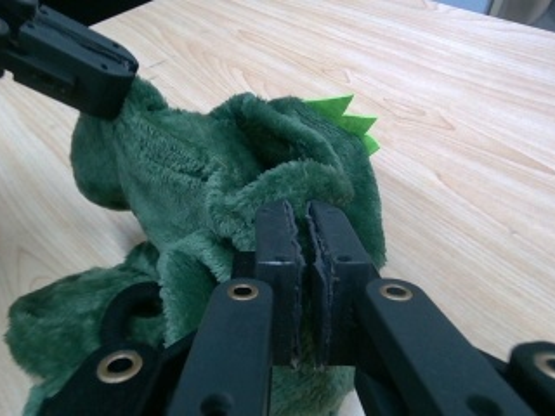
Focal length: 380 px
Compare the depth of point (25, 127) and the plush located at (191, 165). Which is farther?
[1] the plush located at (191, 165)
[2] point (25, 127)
2
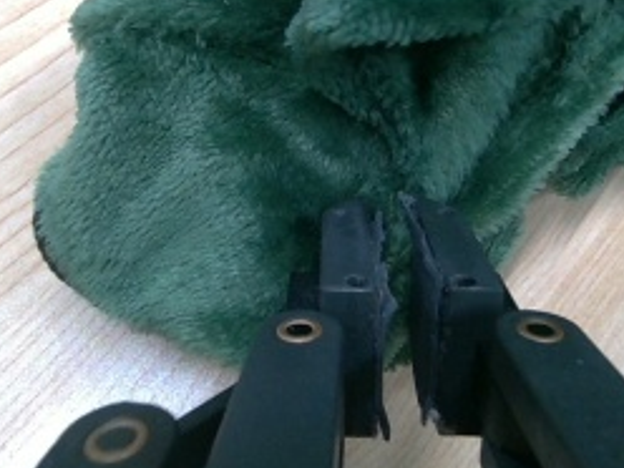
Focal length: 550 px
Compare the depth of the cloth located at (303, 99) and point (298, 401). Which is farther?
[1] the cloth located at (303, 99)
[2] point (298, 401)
1
